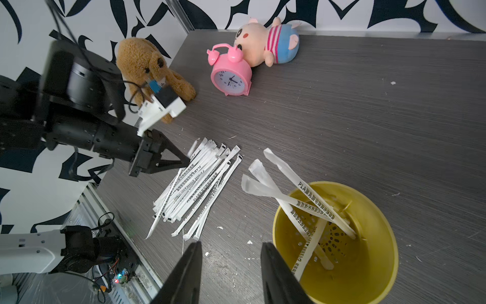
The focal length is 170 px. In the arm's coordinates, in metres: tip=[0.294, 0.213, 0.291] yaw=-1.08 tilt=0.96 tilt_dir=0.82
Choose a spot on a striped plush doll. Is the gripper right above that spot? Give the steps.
Striped plush doll: pixel (270, 45)
Spot straight below the gripper: (295, 240)
Gap right in the image ≈ 0.006 m (measured parallel to the ground, though from here the point appears left of the landing spot)
Gap up in the image ≈ 0.400 m
Image right, in the arm's axes = (cos(yaw), sin(yaw)) = (cos(-1.08), sin(-1.08)) = (0.471, -0.882)
Image up, in the arm's axes = (-sin(yaw), cos(yaw)) = (0.882, 0.471)
Move = gap right · image right + gap up · image up = 0.006 · (0.471, -0.882) + 0.400 · (0.882, 0.471) = (0.356, 0.183) m
Goal = tip + move = (0.294, 0.213) + (0.356, 0.183) = (0.650, 0.396) m
Length of the move = √(0.356² + 0.183²) = 0.400 m
Lined up (within 0.02 m)? 0.400 ≥ 0.02, so no
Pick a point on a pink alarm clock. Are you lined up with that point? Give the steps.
Pink alarm clock: pixel (231, 70)
Spot straight below the gripper: (295, 240)
Gap right in the image ≈ -0.086 m
Gap up in the image ≈ 0.341 m
Image right, in the arm's axes = (cos(yaw), sin(yaw)) = (cos(-1.08), sin(-1.08)) = (0.471, -0.882)
Image up, in the arm's axes = (-sin(yaw), cos(yaw)) = (0.882, 0.471)
Move = gap right · image right + gap up · image up = -0.086 · (0.471, -0.882) + 0.341 · (0.882, 0.471) = (0.260, 0.236) m
Goal = tip + move = (0.294, 0.213) + (0.260, 0.236) = (0.554, 0.449) m
Length of the move = √(0.260² + 0.236²) = 0.351 m
Lined up (within 0.02 m)? 0.351 ≥ 0.02, so no
